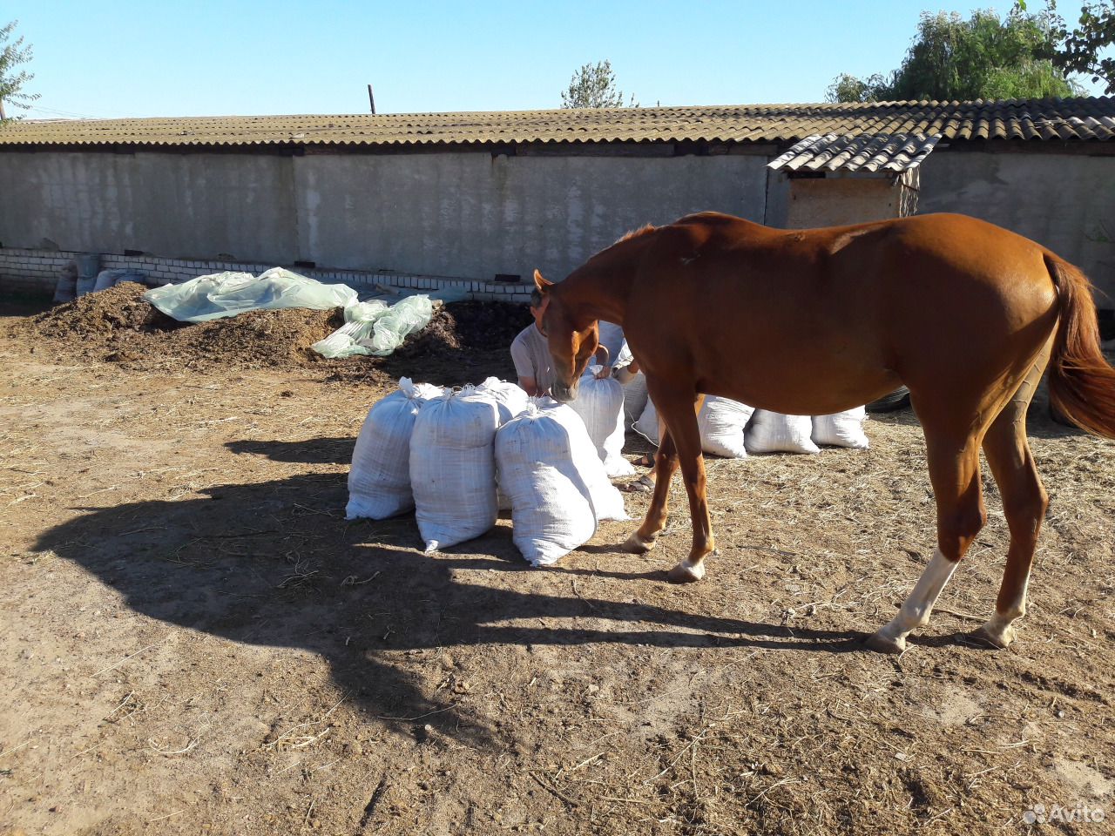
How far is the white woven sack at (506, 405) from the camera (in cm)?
481.2
